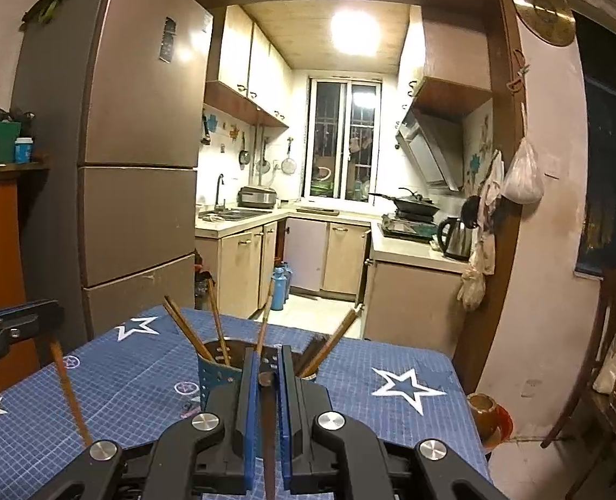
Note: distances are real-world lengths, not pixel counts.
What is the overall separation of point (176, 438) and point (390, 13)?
2.520 m

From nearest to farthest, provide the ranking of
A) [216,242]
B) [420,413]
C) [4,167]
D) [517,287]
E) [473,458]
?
[473,458], [420,413], [4,167], [517,287], [216,242]

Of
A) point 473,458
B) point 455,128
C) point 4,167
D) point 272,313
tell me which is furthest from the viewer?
point 272,313

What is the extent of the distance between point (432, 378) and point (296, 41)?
2842 millimetres

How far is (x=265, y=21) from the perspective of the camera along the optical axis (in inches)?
83.43

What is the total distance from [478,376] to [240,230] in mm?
1543

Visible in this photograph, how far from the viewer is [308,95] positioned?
11.111ft

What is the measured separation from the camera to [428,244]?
1982 millimetres

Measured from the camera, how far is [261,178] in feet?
11.577

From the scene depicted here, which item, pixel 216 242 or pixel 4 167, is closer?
pixel 4 167

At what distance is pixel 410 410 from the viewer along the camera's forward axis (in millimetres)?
514

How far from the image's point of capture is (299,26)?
221.8cm

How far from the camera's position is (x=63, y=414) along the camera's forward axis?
363 millimetres

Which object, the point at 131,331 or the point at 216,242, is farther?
the point at 216,242

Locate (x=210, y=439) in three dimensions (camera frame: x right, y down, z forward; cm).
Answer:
(-2.2, 4.5, 6.8)

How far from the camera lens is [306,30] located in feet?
7.473

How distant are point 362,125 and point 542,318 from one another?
2.796 meters

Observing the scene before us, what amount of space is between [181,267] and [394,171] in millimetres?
2658

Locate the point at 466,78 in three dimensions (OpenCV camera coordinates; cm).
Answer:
(80.0, -84.0, 135.3)

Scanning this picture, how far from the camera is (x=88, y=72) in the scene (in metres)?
0.680

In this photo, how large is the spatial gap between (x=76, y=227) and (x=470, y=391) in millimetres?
1708

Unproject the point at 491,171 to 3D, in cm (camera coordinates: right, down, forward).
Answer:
(80.8, -34.5, 127.5)

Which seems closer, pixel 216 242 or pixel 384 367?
pixel 384 367
